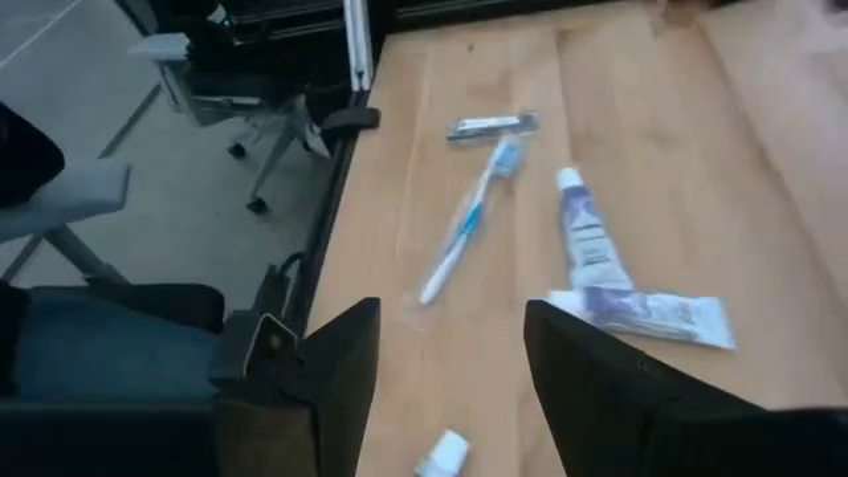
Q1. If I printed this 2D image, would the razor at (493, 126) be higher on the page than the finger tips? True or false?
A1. True.

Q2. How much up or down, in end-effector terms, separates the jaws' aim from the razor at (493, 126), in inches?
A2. Should be 0.6 in up.

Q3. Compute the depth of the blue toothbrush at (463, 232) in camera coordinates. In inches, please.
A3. Estimated at 12.8 in.

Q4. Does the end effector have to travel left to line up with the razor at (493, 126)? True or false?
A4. False.

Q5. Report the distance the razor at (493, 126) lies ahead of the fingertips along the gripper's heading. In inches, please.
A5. It's 11.8 in.

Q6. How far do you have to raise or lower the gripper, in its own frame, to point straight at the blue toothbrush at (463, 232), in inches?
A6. It's 2.1 in down in the gripper's frame.

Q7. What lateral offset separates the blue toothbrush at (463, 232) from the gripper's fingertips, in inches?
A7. That's 0.8 in to the right.

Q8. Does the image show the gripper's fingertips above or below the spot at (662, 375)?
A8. In the image, the gripper's fingertips are above the spot at (662, 375).

